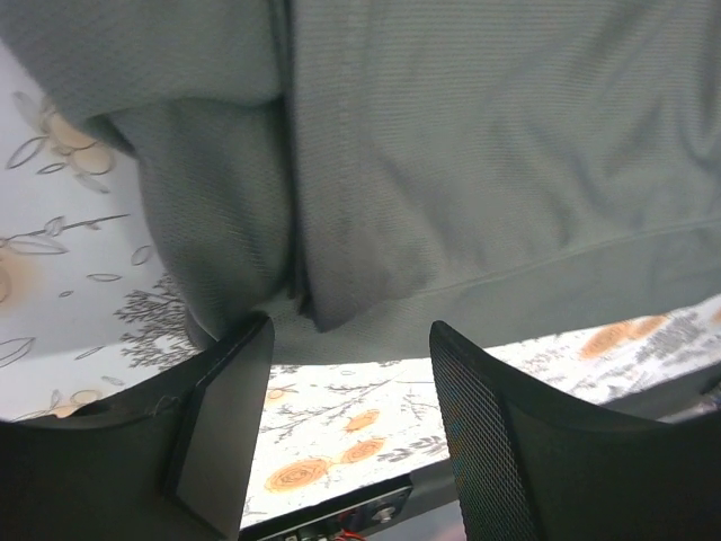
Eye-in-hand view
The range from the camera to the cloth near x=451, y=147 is 5.2 inches.
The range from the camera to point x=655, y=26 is 5.1 inches.
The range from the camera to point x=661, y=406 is 19.4 inches.
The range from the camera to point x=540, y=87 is 5.1 inches.
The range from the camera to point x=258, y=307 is 5.6 inches.
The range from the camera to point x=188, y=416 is 3.0 inches.
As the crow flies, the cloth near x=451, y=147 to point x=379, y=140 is 1.1 inches.
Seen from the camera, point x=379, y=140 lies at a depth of 4.6 inches.
